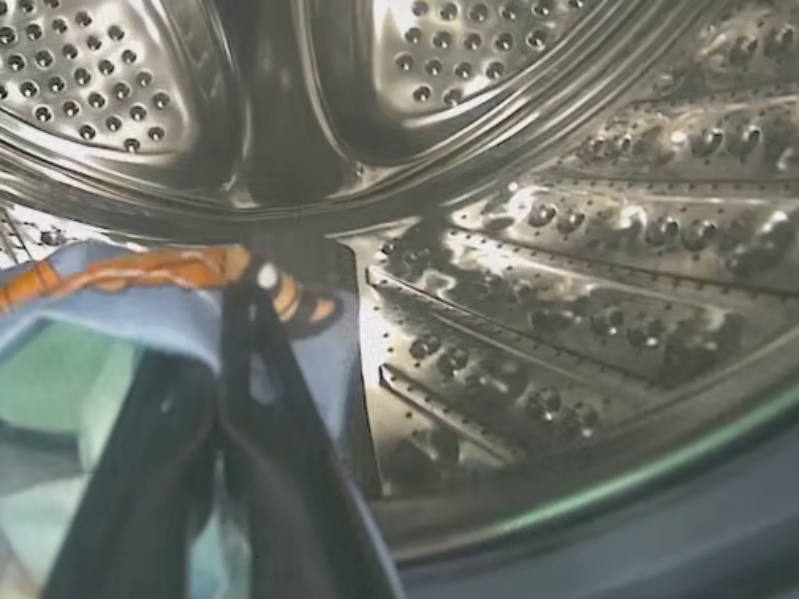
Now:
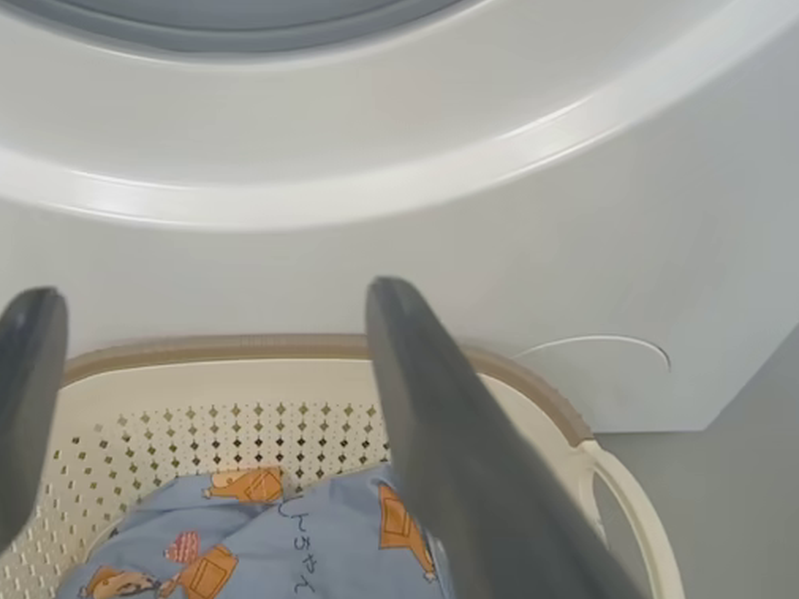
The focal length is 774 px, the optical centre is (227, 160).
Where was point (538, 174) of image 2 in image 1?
out of view
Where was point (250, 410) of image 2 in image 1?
out of view
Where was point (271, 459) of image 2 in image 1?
out of view
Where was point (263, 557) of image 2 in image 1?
out of view
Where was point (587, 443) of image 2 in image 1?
out of view
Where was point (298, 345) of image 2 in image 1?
out of view
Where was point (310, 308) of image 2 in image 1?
out of view
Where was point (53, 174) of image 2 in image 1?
out of view
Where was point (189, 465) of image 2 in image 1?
out of view
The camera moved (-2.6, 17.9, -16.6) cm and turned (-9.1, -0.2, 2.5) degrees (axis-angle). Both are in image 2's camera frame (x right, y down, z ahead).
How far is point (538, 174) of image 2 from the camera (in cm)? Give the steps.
Match in image 1: out of view, so can't triangulate
Depth ≈ 31.5 cm
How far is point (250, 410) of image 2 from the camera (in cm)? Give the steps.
Match in image 1: out of view, so can't triangulate
Depth ≈ 42.4 cm
